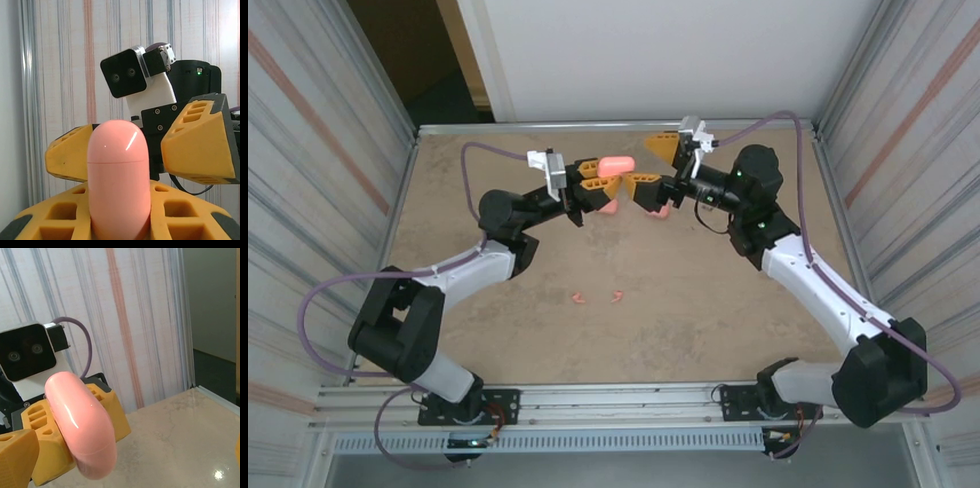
depth reading for the case at 82,429 (centimetres) = 8.6
depth reading for the point at 40,442 (centimetres) = 11.0
depth reading for the point at 86,403 (centimetres) = 9.4
depth reading for the point at 103,350 (centimetres) = 75.8
depth reading for the point at 113,266 (centimetres) = 68.1
depth reading for the point at 215,268 (centimetres) = 240.5
